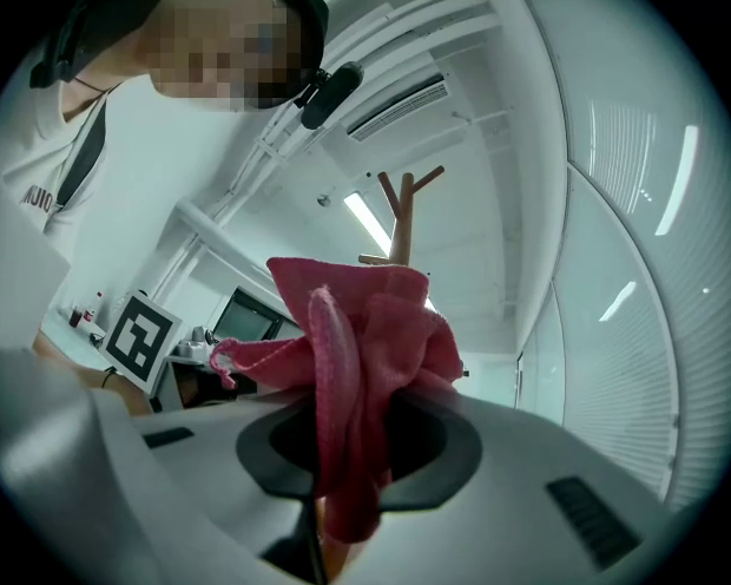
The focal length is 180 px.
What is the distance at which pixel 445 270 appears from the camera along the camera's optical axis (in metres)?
3.081

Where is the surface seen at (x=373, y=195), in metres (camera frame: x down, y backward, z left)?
(-1.250, -2.117, -0.101)

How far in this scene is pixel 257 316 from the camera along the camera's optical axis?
2513 millimetres

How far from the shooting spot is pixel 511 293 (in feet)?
9.725

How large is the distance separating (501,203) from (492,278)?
1518mm

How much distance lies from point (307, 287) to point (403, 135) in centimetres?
208.8

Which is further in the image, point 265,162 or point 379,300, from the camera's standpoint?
point 265,162

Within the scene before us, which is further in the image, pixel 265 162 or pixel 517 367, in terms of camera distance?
pixel 517 367

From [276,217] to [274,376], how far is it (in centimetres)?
280.7

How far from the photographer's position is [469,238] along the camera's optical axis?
7.727 feet

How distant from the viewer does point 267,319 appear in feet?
8.658

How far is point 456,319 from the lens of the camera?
439.1cm

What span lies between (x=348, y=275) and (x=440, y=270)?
3.355 metres

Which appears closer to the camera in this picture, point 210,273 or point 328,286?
point 328,286

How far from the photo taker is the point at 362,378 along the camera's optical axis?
8.5cm

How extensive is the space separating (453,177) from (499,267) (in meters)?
1.736

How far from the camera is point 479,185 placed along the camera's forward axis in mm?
1676

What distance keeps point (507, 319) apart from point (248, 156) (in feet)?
18.135

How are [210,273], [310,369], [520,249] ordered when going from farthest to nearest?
[520,249] > [210,273] > [310,369]

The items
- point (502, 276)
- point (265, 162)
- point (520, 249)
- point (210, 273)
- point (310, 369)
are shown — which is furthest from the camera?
point (502, 276)

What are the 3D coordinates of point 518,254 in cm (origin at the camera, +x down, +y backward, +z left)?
(-60.3, -226.7, -239.4)

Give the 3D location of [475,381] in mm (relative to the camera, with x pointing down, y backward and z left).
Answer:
(1996, -3390, -2483)

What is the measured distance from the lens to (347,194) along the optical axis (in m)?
2.178
